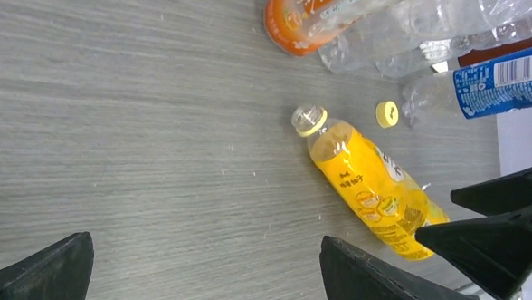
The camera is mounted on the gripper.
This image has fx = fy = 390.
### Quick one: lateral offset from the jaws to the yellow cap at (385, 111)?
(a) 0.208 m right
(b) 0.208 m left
(a)

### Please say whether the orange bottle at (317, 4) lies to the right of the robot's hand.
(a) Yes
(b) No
(a)

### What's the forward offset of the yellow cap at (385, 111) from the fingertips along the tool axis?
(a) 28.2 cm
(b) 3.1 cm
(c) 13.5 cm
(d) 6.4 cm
(a)

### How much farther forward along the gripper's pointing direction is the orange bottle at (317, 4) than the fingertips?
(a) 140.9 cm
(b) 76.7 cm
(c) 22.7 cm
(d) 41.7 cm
(c)

